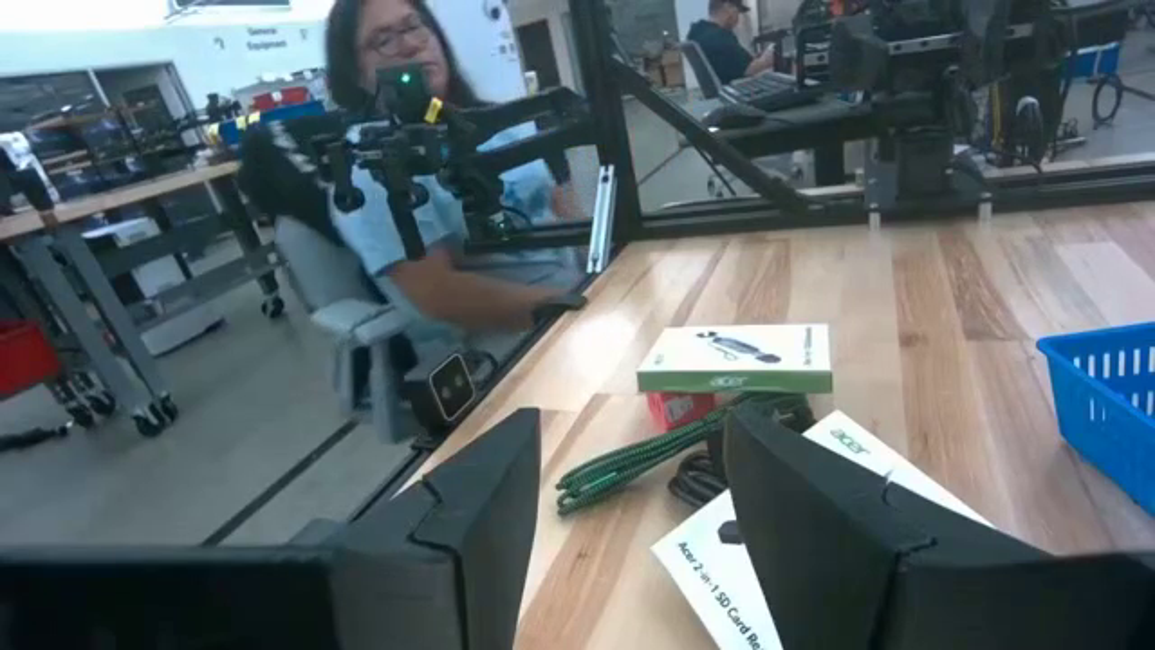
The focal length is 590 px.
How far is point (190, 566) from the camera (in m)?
0.035
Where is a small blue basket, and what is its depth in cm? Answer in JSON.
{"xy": [1101, 362], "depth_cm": 31.0}
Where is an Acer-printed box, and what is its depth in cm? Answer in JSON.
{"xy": [728, 358], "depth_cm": 37.9}
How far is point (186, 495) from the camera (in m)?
1.847
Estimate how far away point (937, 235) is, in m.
0.610
